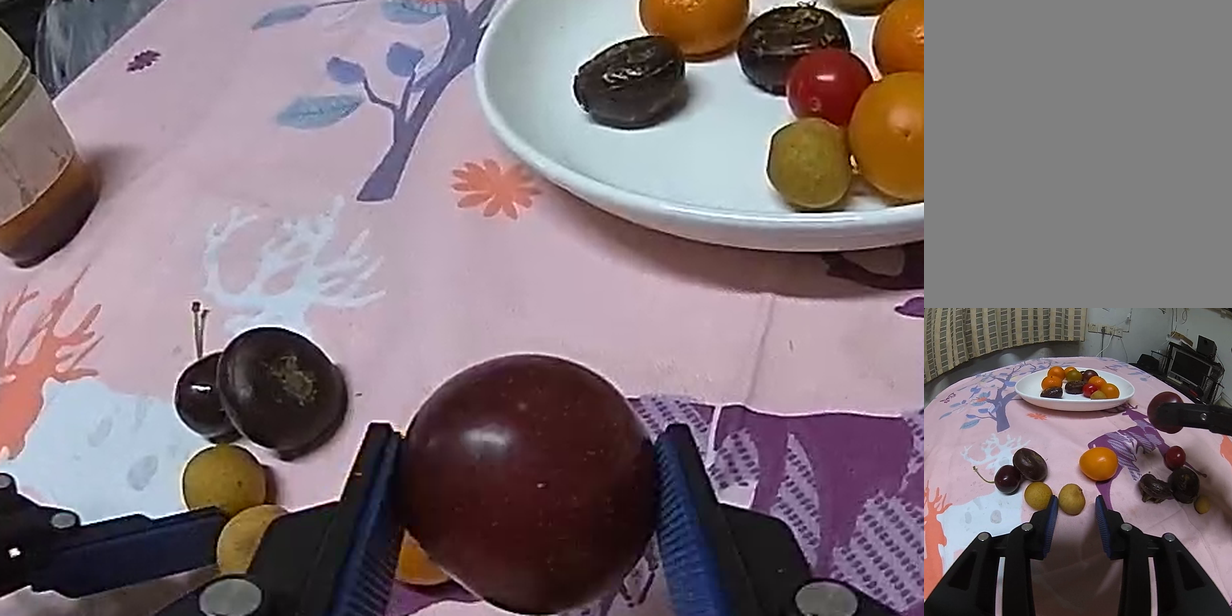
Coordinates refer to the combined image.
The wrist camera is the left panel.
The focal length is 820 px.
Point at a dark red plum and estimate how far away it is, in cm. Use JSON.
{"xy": [527, 477], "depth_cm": 10.9}
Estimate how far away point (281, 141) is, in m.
0.377
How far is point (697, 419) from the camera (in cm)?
20.5
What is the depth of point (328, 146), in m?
0.362
